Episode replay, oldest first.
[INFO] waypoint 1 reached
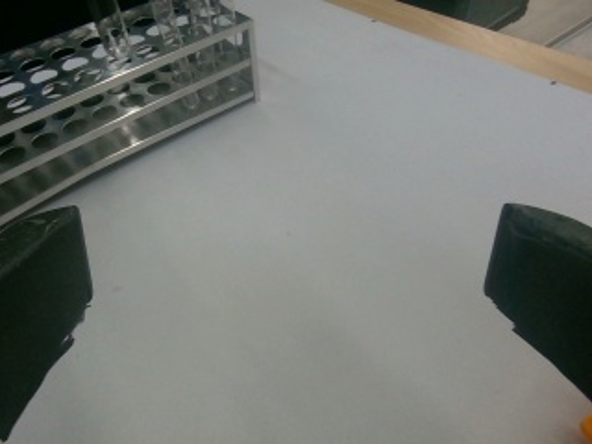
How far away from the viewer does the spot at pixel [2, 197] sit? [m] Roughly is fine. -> 0.26
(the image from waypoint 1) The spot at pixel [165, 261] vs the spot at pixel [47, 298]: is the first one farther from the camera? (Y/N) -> Y
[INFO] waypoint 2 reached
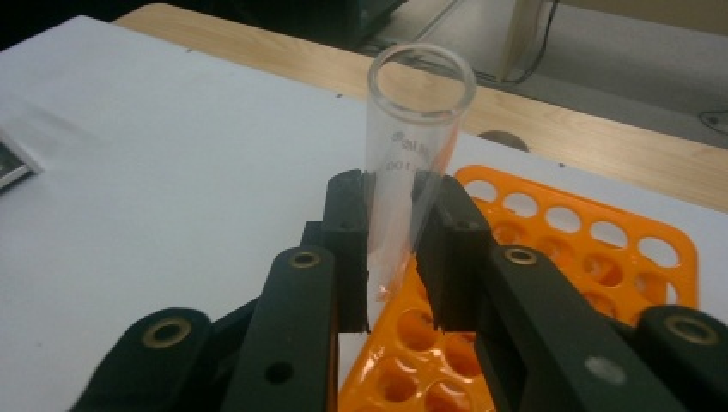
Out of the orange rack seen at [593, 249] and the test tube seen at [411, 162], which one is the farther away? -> orange rack
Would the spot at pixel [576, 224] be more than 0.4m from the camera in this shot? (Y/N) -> N
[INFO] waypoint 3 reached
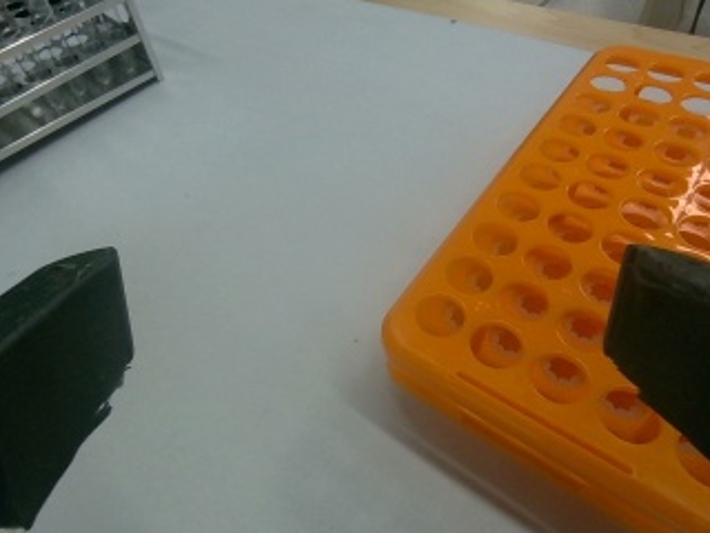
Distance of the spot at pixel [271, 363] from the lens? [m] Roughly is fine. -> 0.23
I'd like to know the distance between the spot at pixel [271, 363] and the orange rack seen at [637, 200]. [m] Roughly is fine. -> 0.18
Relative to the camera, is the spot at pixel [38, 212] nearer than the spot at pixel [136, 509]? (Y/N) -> N
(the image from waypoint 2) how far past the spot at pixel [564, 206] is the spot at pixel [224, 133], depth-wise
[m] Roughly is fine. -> 0.12
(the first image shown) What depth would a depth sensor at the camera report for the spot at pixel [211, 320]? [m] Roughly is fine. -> 0.22
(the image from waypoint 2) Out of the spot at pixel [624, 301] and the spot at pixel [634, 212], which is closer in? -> spot at pixel [624, 301]
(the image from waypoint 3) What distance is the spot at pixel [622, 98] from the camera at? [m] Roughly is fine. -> 0.26
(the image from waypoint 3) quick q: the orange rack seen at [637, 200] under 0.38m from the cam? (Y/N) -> Y
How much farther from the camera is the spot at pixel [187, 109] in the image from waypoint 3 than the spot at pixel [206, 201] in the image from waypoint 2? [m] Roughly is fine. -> 0.09
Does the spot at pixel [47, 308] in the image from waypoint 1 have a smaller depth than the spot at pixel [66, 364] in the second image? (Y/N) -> Y
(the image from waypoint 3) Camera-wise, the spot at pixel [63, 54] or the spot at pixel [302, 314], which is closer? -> spot at pixel [302, 314]
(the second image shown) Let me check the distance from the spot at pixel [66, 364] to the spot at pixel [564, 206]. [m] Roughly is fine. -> 0.29
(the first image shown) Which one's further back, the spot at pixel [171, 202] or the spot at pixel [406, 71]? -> spot at pixel [406, 71]
